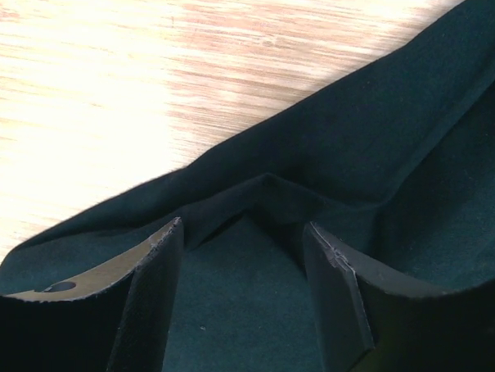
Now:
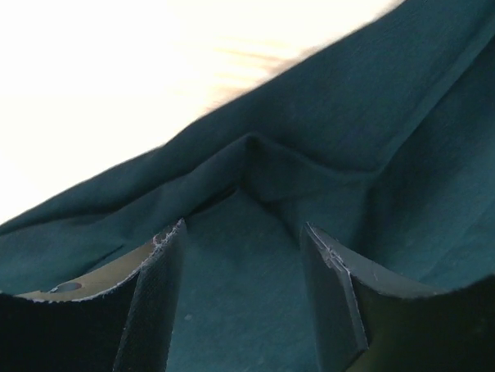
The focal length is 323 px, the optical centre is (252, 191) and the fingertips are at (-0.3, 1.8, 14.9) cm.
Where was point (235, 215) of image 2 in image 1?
[249, 235]
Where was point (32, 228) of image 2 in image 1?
[64, 238]
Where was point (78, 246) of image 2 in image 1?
[103, 255]
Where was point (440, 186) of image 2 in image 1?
[445, 215]
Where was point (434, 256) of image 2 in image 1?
[441, 282]
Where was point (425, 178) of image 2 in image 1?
[431, 206]
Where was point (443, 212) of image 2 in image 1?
[448, 240]
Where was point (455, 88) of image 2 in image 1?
[463, 121]
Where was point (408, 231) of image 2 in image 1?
[414, 258]
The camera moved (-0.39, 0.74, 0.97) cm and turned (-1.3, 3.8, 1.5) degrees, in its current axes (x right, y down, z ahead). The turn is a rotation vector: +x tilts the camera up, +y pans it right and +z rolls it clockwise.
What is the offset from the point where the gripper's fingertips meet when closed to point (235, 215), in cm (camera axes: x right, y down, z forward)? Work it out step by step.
Same point in image 1: (249, 235)
Lens distortion: small
Without the rotation = (249, 235) rotated by (1.3, -3.8, -1.5) degrees = (229, 228)
Disparity in y = 228 - 215 = 13 px
Pixels from centre = 228 - 191 = 37 px
Depth = (focal length · move down - pixels from centre · move ahead) / disparity = (323 · 0.74 - 37 · 0.97) / 13 = (239.02 - 35.89) / 13 = 203.13 / 13 = 15.6 cm
Right of the camera = (x - centre x) · depth / focal length = (235 - 252) · 15.6 / 323 = -0.8 cm
Down from the camera = (y - centre y) · depth / focal length = (215 - 191) · 15.6 / 323 = 1.2 cm
Offset = (right, down, depth) - fingertips = (-0.8, 1.2, 15.6) - (-0.3, 1.8, 14.9) = (-0.5, -0.6, 0.7) cm
Would closing now pinch that exact spot? maybe
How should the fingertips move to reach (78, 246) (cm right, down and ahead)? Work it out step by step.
Same point in image 1: (103, 255)
Lens distortion: small
Without the rotation = (103, 255) rotated by (1.3, -3.8, -1.5) degrees = (79, 254)
Disparity in y = 254 - 246 = 8 px, too small to triangulate
Depth ≈ 16.0 cm
Right of the camera = (x - centre x) · depth / focal length = (78 - 252) · 16.0 / 323 = -8.6 cm
Down from the camera = (y - centre y) · depth / focal length = (246 - 191) · 16.0 / 323 = 2.7 cm
Offset = (right, down, depth) - fingertips = (-8.6, 2.7, 16.0) - (-0.3, 1.8, 14.9) = (-8.3, 0.9, 1.1) cm
Would closing now pinch that exact spot? no
